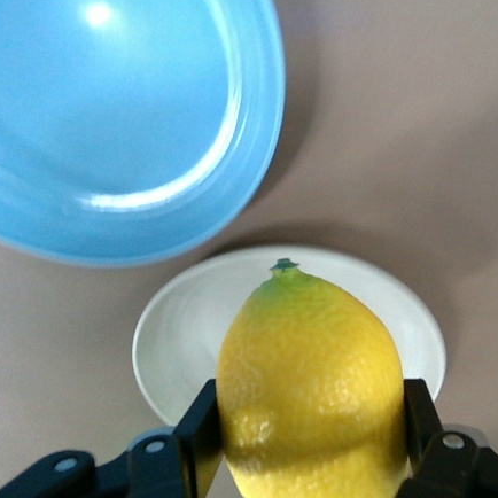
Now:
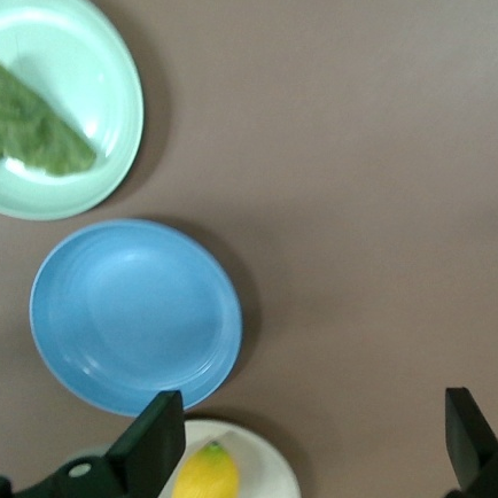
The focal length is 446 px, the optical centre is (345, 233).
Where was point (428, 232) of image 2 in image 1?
out of view
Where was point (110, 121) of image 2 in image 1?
out of view
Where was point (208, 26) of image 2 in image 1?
out of view
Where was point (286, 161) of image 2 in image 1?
out of view
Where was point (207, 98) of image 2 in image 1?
out of view
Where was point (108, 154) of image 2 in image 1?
out of view
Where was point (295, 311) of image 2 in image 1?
out of view
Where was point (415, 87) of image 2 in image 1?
out of view
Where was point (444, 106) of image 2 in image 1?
out of view
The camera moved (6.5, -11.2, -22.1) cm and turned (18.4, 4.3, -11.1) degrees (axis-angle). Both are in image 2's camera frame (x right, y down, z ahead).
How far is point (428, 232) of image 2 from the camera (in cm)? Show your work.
In image 1: out of view, so can't triangulate
Estimated depth ≈ 42.6 cm
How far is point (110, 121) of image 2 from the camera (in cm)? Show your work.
In image 1: out of view, so can't triangulate
Estimated depth ≈ 38.7 cm
